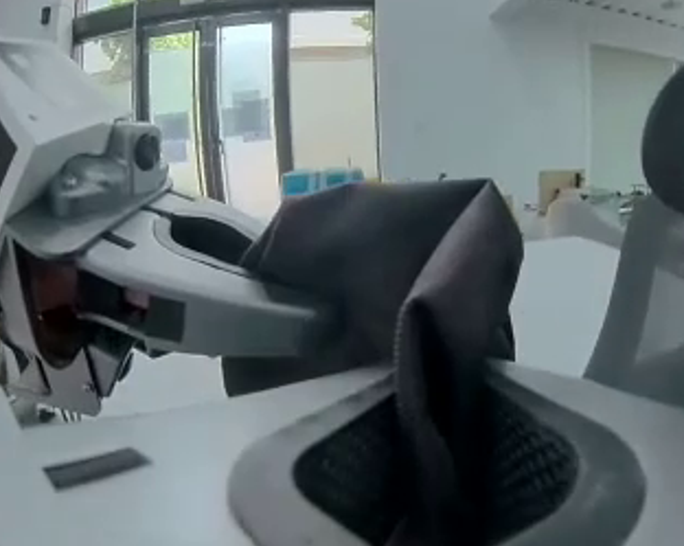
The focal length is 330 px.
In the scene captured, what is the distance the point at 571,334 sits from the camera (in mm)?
478

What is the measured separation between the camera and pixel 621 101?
2473 mm

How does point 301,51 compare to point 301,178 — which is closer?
point 301,178

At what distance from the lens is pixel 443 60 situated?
2559mm

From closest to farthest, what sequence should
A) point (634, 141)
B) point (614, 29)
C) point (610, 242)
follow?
point (610, 242) < point (614, 29) < point (634, 141)

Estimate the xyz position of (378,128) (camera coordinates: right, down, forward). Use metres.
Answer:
(0.291, -1.353, 2.945)

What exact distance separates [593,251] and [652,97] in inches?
152.60

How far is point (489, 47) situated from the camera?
2.43m

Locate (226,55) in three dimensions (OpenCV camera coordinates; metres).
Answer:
(-1.294, -2.065, 2.978)

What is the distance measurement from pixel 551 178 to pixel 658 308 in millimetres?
3343

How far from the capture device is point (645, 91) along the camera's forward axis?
2377mm

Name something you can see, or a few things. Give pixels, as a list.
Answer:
- bag (408, 297)

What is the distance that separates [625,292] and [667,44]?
4.62 metres

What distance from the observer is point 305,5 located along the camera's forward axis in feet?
8.65

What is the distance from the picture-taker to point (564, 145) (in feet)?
8.88

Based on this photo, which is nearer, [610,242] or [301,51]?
[610,242]

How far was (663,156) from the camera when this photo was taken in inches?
6.91

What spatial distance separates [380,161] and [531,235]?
157.0 centimetres
